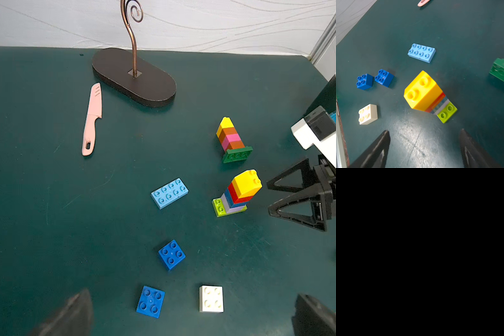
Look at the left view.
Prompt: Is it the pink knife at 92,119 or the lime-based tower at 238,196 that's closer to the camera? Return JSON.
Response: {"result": "lime-based tower"}

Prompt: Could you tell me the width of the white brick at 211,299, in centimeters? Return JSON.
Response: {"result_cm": 4}

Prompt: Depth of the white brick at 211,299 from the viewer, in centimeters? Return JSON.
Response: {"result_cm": 32}

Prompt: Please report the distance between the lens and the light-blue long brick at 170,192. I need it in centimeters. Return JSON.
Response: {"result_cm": 40}

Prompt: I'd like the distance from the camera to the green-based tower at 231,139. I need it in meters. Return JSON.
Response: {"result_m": 0.46}

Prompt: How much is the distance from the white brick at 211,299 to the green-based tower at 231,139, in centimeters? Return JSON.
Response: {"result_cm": 29}

